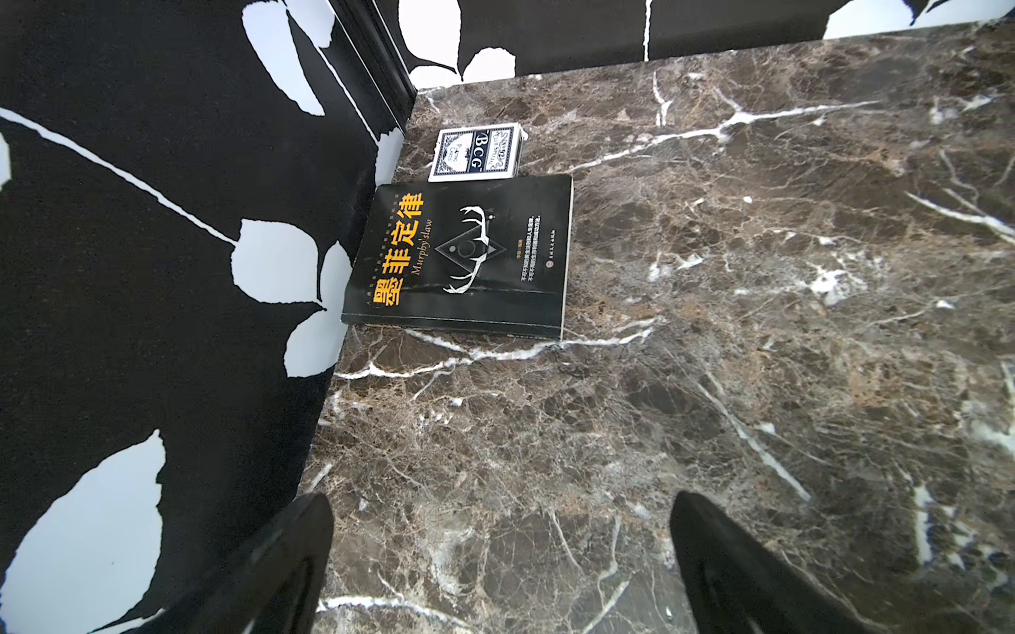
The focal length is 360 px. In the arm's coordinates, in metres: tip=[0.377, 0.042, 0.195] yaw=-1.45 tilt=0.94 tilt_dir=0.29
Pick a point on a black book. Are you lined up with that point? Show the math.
Black book: pixel (462, 258)
Where the gripper would land if lowered straight down: (557, 496)
Gap right in the picture: about -0.071 m
Gap up in the picture: about 0.185 m
Picture right, in the arm's axes = (cos(yaw), sin(yaw)) = (cos(-1.45), sin(-1.45)) = (0.121, -0.993)
Picture up, in the arm's axes = (-sin(yaw), cos(yaw)) = (0.993, 0.121)
Move = gap right * picture right + gap up * picture up = -0.071 * (0.121, -0.993) + 0.185 * (0.993, 0.121) = (0.175, 0.093) m
New position = tip + move = (0.377, 0.042) + (0.175, 0.093) = (0.552, 0.135) m
Length of the move = sqrt(0.175^2 + 0.093^2) = 0.198 m
Lined up (within 0.02 m)? 0.198 >= 0.02, so no
